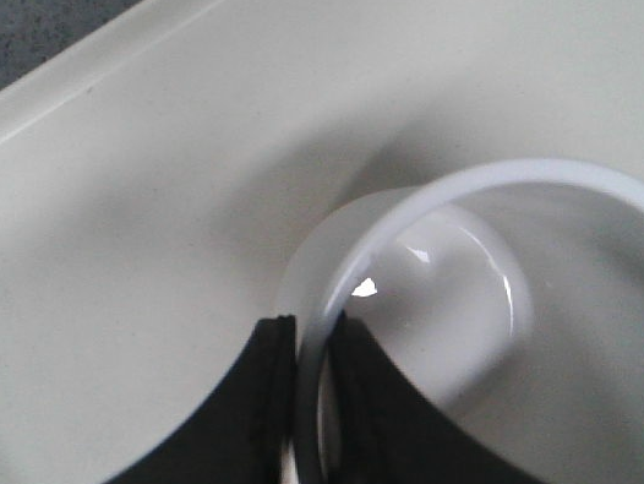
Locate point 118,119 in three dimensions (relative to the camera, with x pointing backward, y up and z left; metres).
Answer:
(-0.199, 0.041, 0.068)

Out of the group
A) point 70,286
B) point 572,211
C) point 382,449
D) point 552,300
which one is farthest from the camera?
point 70,286

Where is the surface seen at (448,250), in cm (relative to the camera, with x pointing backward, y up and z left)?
(-19.4, -0.3, -4.1)

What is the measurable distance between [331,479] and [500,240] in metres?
0.108

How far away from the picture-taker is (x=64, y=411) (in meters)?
0.198

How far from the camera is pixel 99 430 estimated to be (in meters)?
0.199

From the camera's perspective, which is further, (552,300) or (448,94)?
(448,94)

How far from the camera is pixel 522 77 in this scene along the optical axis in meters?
0.212

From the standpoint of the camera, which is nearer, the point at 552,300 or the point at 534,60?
the point at 552,300

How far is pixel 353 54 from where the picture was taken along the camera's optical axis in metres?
0.207

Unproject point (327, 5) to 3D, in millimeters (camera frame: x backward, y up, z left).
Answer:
(-206, 82, -2)

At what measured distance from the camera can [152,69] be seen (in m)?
0.200

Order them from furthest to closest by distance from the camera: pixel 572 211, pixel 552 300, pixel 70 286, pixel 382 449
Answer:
1. pixel 70 286
2. pixel 552 300
3. pixel 572 211
4. pixel 382 449

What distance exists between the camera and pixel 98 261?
199 mm

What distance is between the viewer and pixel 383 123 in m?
0.208

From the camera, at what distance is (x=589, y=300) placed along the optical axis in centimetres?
16.2

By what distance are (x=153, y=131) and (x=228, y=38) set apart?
1.60 inches

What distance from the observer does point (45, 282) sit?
0.647ft

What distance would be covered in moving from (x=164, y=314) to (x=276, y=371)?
11.3 centimetres

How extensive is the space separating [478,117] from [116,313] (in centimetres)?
14.0

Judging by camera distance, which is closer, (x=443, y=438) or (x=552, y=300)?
(x=443, y=438)

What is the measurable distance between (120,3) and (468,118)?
12.6 cm

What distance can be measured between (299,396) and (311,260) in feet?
0.305
